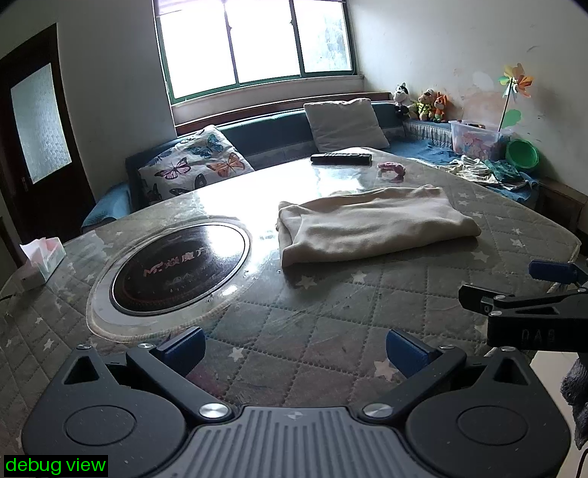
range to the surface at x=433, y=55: 173.5 cm.
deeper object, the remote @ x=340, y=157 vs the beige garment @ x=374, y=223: The remote.
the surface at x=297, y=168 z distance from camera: 71.1 cm.
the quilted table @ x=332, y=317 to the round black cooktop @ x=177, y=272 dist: 23.6 cm.
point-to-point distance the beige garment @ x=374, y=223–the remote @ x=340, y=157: 40.0 cm.
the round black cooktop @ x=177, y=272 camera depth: 37.5 cm.
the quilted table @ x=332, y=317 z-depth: 26.1 cm.
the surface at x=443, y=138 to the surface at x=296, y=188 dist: 180.0 cm.
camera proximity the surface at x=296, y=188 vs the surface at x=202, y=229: The surface at x=202, y=229.
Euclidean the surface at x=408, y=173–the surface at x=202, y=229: 45.0 cm.
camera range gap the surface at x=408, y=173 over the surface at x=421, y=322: 34.8 cm.
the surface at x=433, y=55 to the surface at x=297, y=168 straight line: 203.6 cm.
